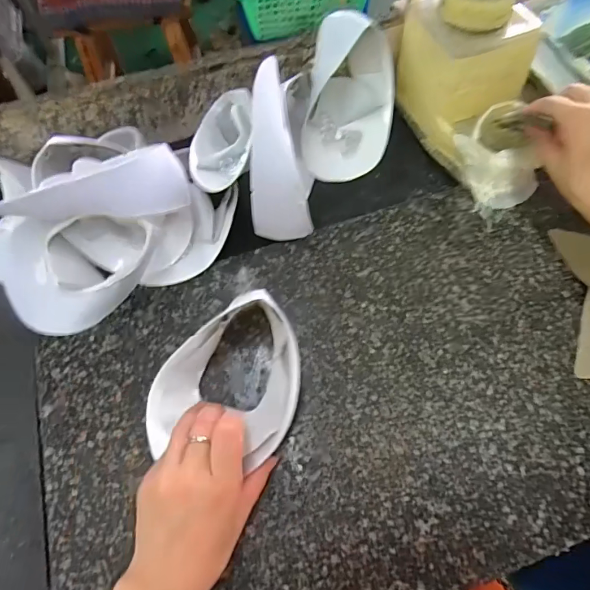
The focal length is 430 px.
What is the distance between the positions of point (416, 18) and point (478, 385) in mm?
384

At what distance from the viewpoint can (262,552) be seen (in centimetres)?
34.5

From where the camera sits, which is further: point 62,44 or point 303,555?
point 62,44

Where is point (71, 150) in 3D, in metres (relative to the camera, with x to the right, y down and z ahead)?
(-0.229, -0.148, 0.439)

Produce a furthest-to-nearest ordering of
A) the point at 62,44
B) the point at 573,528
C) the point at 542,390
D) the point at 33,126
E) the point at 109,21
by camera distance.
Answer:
1. the point at 62,44
2. the point at 109,21
3. the point at 33,126
4. the point at 542,390
5. the point at 573,528

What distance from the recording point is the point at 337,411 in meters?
0.389

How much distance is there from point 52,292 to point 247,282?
188 millimetres

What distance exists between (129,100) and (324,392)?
377 millimetres

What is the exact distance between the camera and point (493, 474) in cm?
36.4

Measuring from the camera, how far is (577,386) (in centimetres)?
39.2

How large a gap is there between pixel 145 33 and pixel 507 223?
5.037 feet

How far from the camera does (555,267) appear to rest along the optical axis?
1.448ft

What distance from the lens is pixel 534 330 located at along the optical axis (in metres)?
0.415

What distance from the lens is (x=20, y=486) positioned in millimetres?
373

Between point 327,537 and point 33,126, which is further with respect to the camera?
point 33,126

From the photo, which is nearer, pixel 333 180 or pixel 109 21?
pixel 333 180

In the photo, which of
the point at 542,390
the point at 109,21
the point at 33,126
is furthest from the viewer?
the point at 109,21

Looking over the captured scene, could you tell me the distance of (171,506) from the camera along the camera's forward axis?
0.296 meters

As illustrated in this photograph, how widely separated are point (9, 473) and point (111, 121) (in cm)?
38.4

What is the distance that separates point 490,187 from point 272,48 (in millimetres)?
287

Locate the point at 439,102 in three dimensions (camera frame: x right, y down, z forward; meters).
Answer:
(0.159, -0.212, 0.471)

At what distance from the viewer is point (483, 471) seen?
366 mm

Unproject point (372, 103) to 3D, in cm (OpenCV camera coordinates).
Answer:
(9.4, -23.1, 51.7)
